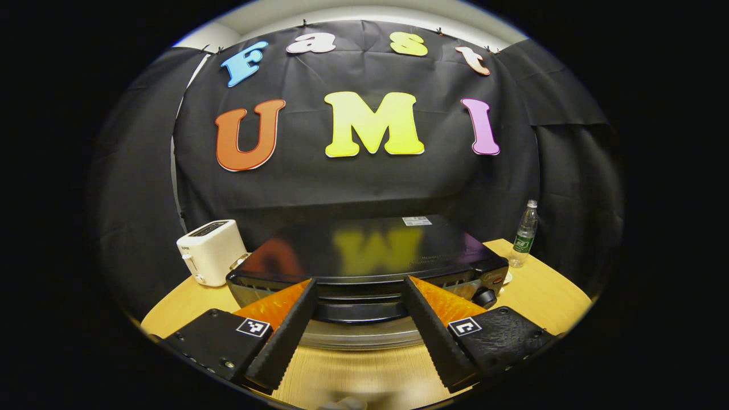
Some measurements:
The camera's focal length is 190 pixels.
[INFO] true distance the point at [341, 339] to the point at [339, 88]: 751 millimeters
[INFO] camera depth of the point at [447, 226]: 276 millimeters
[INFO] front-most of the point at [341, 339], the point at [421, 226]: The point at [341, 339]
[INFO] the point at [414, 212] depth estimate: 587 millimeters
